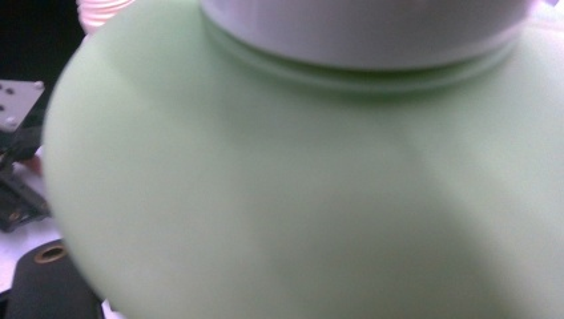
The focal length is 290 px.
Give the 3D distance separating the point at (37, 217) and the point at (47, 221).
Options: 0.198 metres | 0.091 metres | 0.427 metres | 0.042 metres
0.042 metres
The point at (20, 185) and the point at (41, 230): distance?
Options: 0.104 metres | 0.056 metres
0.056 metres
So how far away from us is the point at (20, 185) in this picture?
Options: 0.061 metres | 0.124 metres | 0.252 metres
0.252 metres
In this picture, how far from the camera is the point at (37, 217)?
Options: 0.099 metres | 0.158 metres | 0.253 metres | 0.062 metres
0.253 metres
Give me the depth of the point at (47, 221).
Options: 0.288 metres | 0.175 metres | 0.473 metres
0.288 metres
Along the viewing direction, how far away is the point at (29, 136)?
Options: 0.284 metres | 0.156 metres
0.284 metres
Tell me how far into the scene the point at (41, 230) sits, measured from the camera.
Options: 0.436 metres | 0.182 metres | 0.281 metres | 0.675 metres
0.281 metres
